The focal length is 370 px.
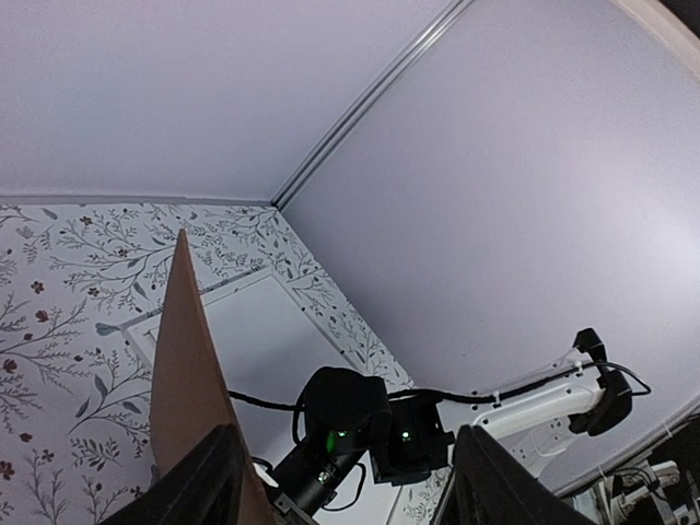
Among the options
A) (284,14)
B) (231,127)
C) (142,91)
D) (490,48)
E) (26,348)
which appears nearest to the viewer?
(26,348)

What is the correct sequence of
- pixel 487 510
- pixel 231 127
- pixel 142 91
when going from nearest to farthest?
pixel 487 510 → pixel 142 91 → pixel 231 127

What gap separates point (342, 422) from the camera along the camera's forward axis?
0.861 ft

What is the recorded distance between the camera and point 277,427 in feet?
1.488

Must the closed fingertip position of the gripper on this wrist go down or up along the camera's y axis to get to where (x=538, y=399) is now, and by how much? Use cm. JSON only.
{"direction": "down", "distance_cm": 8.7}

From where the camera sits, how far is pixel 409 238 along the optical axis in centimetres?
82.0

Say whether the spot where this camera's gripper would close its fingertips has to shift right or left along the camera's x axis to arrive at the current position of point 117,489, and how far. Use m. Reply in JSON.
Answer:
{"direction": "left", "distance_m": 0.216}

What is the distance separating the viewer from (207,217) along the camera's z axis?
2.192ft

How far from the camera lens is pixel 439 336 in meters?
0.805

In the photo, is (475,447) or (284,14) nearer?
(475,447)

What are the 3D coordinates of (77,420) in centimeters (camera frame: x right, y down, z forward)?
(-26.3, 16.0, 27.5)

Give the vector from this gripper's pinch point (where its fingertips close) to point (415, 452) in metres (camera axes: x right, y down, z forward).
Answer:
(0.062, 0.127, 0.212)

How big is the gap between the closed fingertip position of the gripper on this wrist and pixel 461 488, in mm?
34

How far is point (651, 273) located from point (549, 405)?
1.712ft

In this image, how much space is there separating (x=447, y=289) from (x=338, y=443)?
1.870 feet

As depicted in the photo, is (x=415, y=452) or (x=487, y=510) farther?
(x=415, y=452)

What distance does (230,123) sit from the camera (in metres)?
0.604

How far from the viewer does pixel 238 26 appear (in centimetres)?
44.9

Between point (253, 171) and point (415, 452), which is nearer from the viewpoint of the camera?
point (415, 452)

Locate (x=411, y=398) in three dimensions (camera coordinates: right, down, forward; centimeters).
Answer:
(6.6, 14.2, 35.4)

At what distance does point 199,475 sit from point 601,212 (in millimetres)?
798

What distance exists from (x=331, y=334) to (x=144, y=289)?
0.357 metres

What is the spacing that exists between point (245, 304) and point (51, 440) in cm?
37.1

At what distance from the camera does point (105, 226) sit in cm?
46.7

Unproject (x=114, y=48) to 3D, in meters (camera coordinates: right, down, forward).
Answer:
(-0.282, -0.253, 0.343)

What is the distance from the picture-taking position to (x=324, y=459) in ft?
0.987

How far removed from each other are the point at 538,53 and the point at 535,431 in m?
0.733
